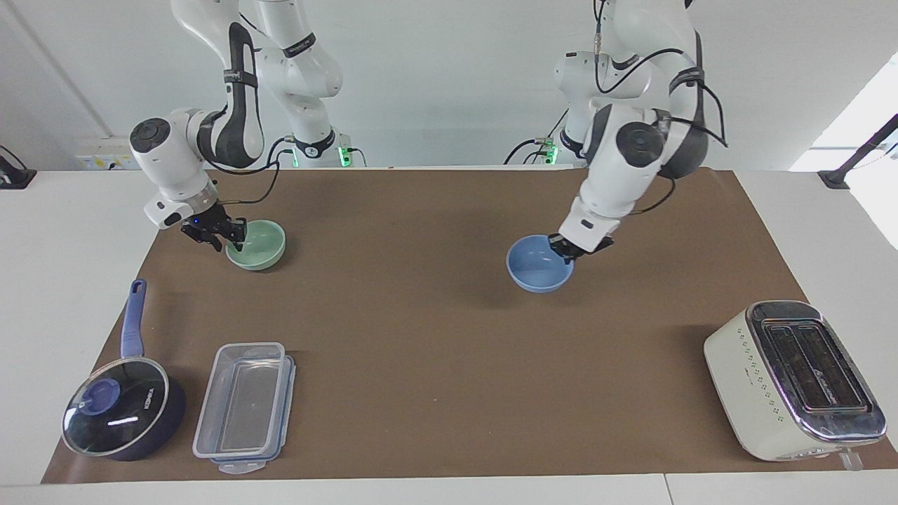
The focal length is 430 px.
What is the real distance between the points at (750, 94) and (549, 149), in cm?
106.0
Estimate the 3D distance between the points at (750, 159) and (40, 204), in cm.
277.3
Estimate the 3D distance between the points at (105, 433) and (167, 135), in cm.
56.8
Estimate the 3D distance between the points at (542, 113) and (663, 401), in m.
1.34
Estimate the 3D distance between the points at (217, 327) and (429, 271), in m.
0.48
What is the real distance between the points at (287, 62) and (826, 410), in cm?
130.6
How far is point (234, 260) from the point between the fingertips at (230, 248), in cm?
3.9
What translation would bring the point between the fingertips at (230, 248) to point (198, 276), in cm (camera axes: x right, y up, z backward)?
-7.3, -6.7, 0.7
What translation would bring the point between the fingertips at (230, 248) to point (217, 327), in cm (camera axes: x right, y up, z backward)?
1.3, -17.4, 8.1
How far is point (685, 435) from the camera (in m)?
0.83
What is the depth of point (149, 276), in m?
1.01
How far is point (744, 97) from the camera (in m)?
1.82
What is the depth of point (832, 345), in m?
0.77
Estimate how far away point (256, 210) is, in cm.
114.6
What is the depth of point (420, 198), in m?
1.18
